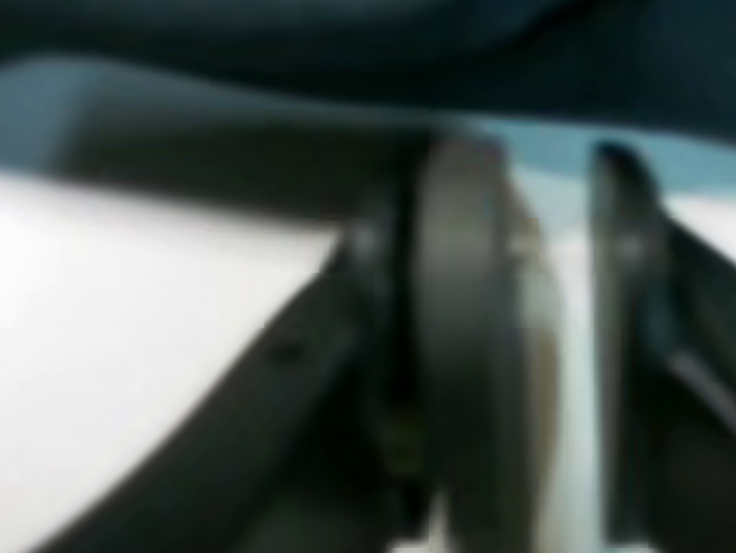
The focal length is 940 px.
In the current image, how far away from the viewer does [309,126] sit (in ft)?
0.440

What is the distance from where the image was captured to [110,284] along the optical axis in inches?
4.94

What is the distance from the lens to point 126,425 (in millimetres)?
119

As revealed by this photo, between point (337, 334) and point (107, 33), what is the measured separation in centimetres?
5.1

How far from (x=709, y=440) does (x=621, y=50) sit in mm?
59

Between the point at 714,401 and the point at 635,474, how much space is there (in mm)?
20

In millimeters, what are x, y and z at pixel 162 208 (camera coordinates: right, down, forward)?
(-26, -9, 130)

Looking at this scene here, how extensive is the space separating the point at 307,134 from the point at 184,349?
3.4 cm

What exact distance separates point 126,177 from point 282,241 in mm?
23

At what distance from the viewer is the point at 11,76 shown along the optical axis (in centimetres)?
14.0

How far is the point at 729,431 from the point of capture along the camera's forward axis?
0.072 metres

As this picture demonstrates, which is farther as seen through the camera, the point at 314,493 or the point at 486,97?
the point at 486,97

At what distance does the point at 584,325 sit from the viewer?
0.118 m

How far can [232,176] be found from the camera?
0.431 feet

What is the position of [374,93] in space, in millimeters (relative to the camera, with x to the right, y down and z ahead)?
(1, -23, 123)

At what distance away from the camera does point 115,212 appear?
0.130 meters

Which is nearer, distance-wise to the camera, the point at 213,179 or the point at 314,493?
the point at 314,493

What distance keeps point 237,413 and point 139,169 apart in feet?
0.207

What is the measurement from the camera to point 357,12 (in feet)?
0.361

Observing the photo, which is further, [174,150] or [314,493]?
[174,150]

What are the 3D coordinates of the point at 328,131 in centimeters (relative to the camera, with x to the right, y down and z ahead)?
(-0.5, -2.0, 13.4)
